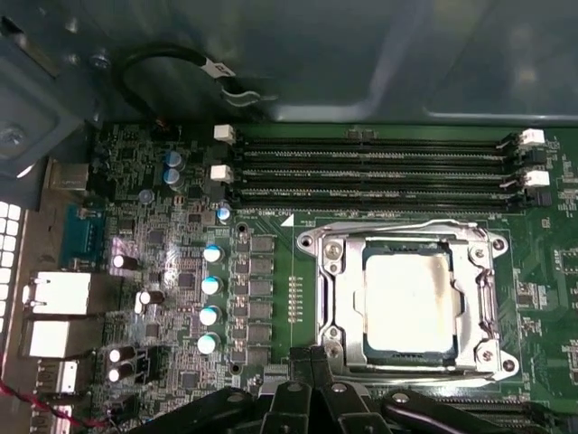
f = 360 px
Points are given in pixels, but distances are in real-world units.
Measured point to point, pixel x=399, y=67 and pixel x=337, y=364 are 13.0 centimeters apart.
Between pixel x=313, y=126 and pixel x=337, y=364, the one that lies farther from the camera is pixel x=313, y=126.
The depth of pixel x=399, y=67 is 14.6 centimeters.
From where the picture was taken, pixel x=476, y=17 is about 11.7 centimeters away.
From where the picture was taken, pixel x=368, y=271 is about 16.6 centimeters away.
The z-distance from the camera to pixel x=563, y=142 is 18.5 centimeters.
